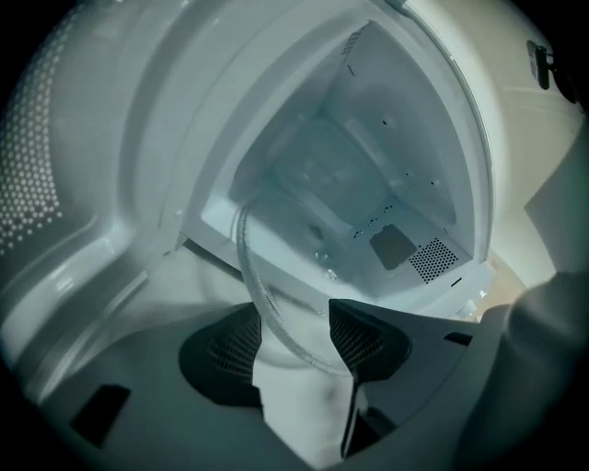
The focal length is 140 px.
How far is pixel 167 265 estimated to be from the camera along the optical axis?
0.304 feet

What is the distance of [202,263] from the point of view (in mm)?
119

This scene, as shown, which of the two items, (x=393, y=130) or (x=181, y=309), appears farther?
(x=393, y=130)

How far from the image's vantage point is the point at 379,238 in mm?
292

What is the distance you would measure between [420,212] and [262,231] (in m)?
0.315

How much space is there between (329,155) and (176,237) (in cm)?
32.2

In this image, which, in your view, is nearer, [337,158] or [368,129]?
[368,129]

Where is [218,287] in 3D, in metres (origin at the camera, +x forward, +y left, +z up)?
(0.120, 0.074, -0.051)

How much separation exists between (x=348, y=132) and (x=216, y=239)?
1.061ft

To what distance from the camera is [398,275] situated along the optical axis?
0.671 feet

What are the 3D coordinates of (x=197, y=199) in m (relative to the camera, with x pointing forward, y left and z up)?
(0.084, 0.068, 0.025)

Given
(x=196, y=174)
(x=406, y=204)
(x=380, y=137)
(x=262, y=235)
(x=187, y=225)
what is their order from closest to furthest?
(x=196, y=174) < (x=187, y=225) < (x=262, y=235) < (x=380, y=137) < (x=406, y=204)

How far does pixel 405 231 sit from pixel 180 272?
364mm

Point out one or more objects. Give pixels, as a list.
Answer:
- clear glass turntable plate [250,275]

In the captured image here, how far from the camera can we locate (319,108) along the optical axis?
23.0 cm

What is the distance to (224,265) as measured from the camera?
135mm

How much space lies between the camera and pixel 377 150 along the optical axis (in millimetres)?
233

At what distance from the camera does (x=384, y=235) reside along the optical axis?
287 millimetres
